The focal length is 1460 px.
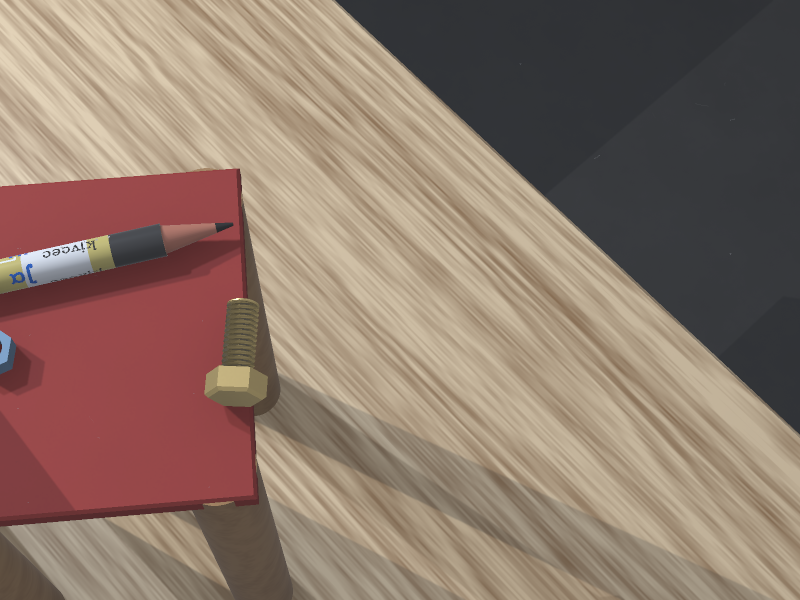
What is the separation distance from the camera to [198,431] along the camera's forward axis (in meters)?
0.426

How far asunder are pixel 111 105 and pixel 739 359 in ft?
2.674

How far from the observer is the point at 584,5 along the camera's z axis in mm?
1490

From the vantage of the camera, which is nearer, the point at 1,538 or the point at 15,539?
the point at 1,538

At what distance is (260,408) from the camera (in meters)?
0.609

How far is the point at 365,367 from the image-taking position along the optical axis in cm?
62.5

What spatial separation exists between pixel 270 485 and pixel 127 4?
249 mm

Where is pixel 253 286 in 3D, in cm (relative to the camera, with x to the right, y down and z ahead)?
(-5.1, -0.5, 50.6)

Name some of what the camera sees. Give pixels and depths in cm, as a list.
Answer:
- bolt (238, 359): 42.2 cm

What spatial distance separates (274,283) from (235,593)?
0.497 ft

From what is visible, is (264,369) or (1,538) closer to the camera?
(1,538)

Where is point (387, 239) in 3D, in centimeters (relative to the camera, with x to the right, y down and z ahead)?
(-0.6, -2.7, 64.9)

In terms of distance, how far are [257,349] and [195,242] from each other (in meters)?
0.109

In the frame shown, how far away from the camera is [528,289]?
25.21 inches

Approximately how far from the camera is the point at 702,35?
147.7cm

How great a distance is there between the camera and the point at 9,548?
49.7 cm

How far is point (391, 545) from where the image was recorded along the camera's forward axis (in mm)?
595

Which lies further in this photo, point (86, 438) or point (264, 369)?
point (264, 369)
